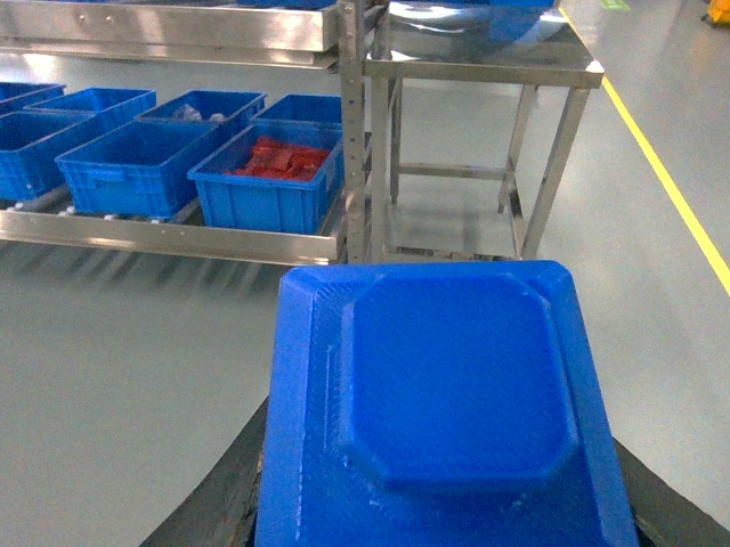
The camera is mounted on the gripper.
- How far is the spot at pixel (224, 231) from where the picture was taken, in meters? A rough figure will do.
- The z-distance from the camera to the spot at pixel (224, 231) is 1.28 m.
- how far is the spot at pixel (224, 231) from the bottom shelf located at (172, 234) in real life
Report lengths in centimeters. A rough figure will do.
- The distance from the bottom shelf located at (172, 234) to the spot at pixel (224, 231) is 16 cm.
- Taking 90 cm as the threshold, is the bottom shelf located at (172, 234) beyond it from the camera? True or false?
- True.
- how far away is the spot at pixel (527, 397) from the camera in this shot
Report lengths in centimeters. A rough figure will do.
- The distance from the camera to the spot at pixel (527, 397) is 6 cm.
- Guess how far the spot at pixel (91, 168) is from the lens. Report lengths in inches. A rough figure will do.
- Along the camera's viewing axis, the spot at pixel (91, 168) is 50 in out.
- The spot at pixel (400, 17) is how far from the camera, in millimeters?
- The distance from the camera to the spot at pixel (400, 17) is 1387 mm.
